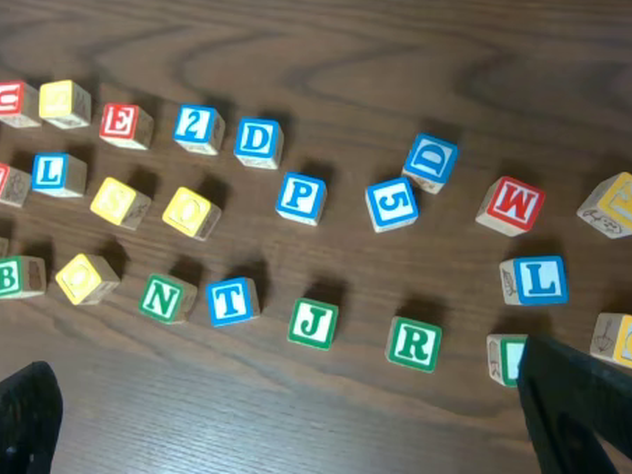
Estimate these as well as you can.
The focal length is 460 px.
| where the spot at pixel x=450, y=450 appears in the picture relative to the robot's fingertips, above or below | below |
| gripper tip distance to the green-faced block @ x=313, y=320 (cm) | 22.3 |
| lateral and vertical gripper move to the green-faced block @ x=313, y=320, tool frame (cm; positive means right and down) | (2.7, 12.2) |
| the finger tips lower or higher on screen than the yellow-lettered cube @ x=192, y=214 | lower |
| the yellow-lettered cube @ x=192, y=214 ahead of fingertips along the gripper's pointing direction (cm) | 24.1 |
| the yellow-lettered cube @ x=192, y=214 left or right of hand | left |
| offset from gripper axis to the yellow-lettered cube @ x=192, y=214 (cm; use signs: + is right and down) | (-6.3, 6.7) |
